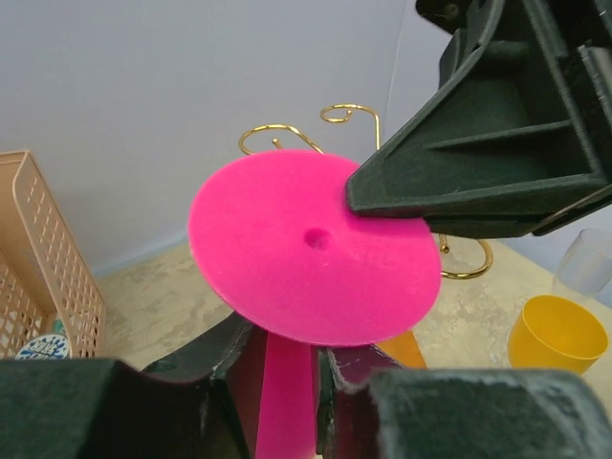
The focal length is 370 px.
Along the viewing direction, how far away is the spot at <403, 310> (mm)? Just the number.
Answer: 105
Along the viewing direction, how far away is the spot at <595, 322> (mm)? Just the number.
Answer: 398
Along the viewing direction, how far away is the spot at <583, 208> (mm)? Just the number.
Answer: 137
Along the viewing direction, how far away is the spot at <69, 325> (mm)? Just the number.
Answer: 431
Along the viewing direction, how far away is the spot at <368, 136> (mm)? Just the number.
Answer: 935
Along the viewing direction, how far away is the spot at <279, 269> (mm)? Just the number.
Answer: 104
